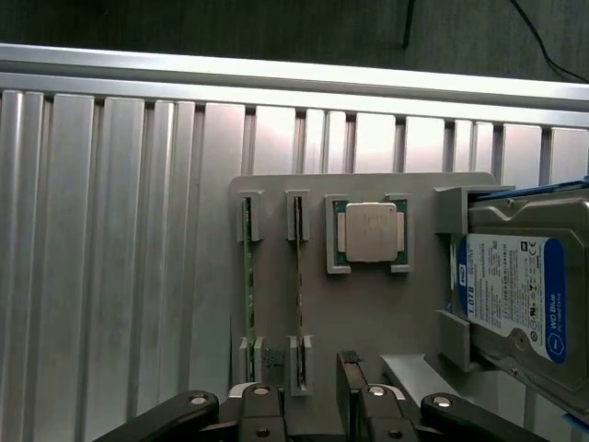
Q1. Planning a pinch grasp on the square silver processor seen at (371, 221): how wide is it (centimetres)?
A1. 3.7 centimetres.

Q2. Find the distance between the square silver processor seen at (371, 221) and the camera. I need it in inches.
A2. 10.4 inches.

